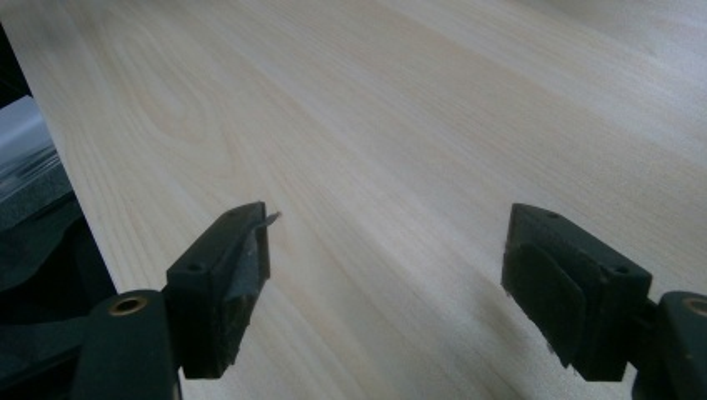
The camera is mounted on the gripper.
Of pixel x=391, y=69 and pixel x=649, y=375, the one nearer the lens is pixel x=649, y=375.
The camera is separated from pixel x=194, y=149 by 17.8 centimetres.
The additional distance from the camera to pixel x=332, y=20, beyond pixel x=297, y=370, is 9.0 centimetres.
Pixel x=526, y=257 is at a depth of 7.7 centimetres.
